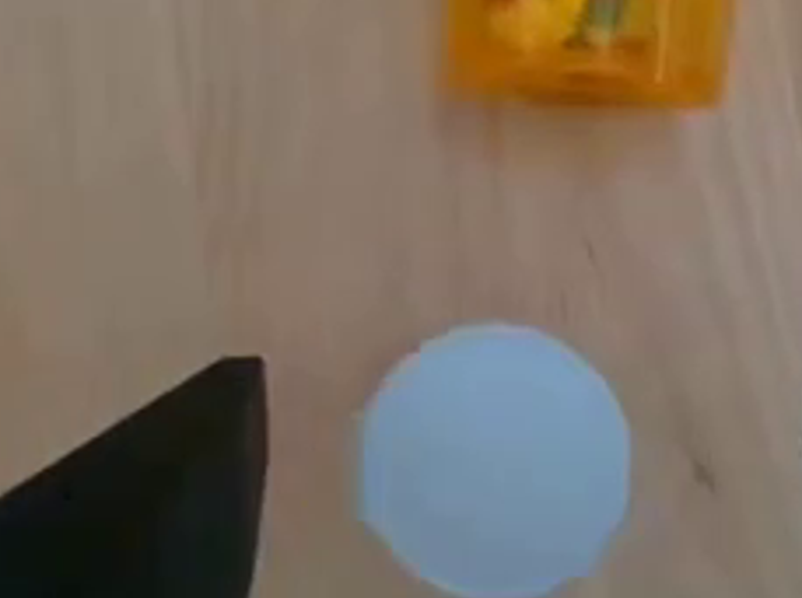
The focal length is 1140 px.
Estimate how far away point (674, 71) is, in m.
0.15
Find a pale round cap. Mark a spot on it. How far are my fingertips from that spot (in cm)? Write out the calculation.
Where the fingertips would meet: at (535, 401), depth ≈ 10.9 cm
Pale round cap: at (492, 459), depth ≈ 10.7 cm
Forward = object depth - fingertip depth = 10.7 - 10.9 = -0.2 cm
Right of the fingertips ≈ -0.4 cm
Down from the fingertips ≈ 0.5 cm
Straight-line distance = sqrt(forward^2 + right^2 + down^2) = sqrt((-0.2)^2 + (-0.4)^2 + 0.5^2) = 0.7 cm
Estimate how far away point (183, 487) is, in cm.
8.0
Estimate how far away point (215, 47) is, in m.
0.17
